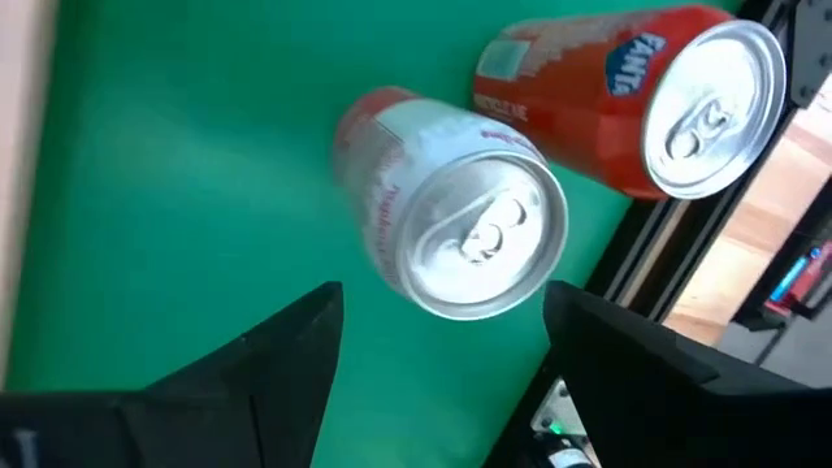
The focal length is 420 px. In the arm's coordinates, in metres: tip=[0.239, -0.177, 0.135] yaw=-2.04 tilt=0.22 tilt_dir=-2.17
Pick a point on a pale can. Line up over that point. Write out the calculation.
Pale can: pixel (454, 222)
Spot straight below the gripper: (437, 276)
Error right in the image ~ 0.004 m
Error up in the image ~ 0.016 m
Image right, in the arm's axes = (cos(yaw), sin(yaw)) = (cos(-2.04), sin(-2.04)) = (-0.452, -0.892)
Image up, in the arm's axes = (-sin(yaw), cos(yaw)) = (0.892, -0.452)
Move = error right * image right + error up * image up = 0.004 * (-0.452, -0.892) + 0.016 * (0.892, -0.452) = (0.012, -0.011) m
Goal = tip + move = (0.239, -0.177) + (0.012, -0.011) = (0.251, -0.188) m
Distance to move = sqrt(0.012**2 + (-0.011)**2) = 0.016 m
Lined up already (within 0.02 m)? 0.016 < 0.02, so yes
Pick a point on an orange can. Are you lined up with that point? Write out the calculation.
Orange can: pixel (650, 105)
Spot straight below the gripper: (437, 276)
Error right in the image ~ 0.069 m
Error up in the image ~ 0.046 m
Image right, in the arm's axes = (cos(yaw), sin(yaw)) = (cos(-2.04), sin(-2.04)) = (-0.452, -0.892)
Image up, in the arm's axes = (-sin(yaw), cos(yaw)) = (0.892, -0.452)
Move = error right * image right + error up * image up = 0.069 * (-0.452, -0.892) + 0.046 * (0.892, -0.452) = (0.010, -0.082) m
Goal = tip + move = (0.239, -0.177) + (0.010, -0.082) = (0.249, -0.259) m
Distance to move = sqrt(0.010**2 + (-0.082)**2) = 0.083 m
Lined up (within 0.02 m)? 0.083 >= 0.02, so no
